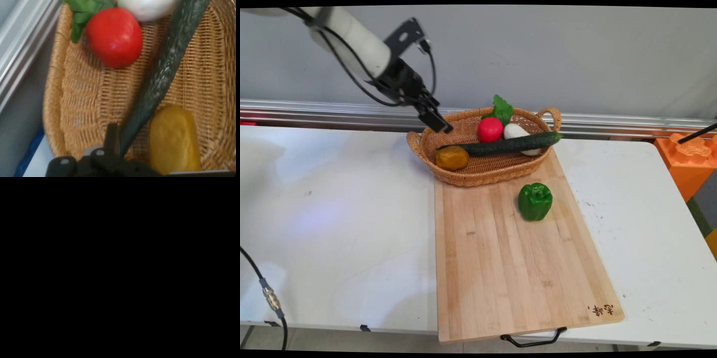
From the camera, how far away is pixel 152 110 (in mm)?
330

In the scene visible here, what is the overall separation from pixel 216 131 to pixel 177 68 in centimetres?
9.2

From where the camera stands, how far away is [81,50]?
38.0cm

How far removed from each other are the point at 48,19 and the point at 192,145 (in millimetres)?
296

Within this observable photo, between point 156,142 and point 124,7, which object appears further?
point 124,7

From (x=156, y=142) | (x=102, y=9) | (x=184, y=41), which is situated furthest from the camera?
(x=102, y=9)

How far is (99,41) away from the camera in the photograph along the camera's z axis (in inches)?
13.39

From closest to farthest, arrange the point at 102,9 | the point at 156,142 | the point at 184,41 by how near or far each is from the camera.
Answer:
1. the point at 156,142
2. the point at 184,41
3. the point at 102,9

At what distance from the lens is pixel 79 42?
38.1 cm

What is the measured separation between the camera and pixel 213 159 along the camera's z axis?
1.072 feet

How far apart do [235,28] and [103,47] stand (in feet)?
0.624

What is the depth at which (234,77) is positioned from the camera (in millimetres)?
355

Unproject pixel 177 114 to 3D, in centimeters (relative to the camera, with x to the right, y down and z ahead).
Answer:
(6.7, 2.9, 30.1)

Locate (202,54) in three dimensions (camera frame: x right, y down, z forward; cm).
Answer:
(11.8, -4.8, 37.6)

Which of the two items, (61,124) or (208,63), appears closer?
(61,124)

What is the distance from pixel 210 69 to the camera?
0.367 m

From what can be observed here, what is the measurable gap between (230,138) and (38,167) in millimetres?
242

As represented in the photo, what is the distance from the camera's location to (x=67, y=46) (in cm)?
36.0

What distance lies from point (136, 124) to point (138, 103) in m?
0.025

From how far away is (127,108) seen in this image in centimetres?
36.3

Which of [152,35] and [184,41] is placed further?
[152,35]

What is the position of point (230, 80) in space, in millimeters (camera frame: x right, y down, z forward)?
(148, -10, 355)

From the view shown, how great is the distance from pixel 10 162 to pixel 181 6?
35.8 centimetres
